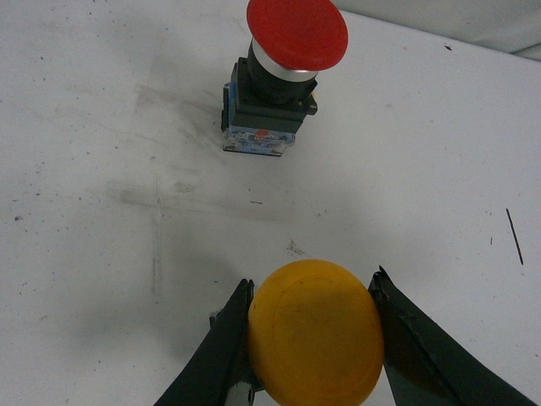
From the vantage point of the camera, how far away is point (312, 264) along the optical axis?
0.292 feet

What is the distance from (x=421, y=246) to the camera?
0.637 feet

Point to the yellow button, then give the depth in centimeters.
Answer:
(315, 336), 7.8 centimeters

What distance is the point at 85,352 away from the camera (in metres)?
0.13

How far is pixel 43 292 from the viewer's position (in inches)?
5.26

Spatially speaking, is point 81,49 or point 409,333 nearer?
point 409,333

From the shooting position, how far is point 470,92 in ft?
0.84

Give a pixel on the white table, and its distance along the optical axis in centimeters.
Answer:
(101, 213), 15.0 centimeters

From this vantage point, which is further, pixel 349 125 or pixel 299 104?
pixel 349 125

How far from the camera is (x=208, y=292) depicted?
0.15m

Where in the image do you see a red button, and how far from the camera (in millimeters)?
[279, 84], 132 millimeters

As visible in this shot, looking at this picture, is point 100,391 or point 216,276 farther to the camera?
point 216,276

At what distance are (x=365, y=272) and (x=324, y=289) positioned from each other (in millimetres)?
102

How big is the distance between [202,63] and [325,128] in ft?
0.26

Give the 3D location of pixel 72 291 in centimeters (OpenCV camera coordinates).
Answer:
(-8.1, 3.6, 13.6)

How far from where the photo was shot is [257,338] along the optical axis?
0.08 m

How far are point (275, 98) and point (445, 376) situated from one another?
0.373 feet

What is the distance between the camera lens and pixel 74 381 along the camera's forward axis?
0.415 feet

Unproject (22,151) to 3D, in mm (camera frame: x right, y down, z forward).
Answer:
(-110, -23, 150)
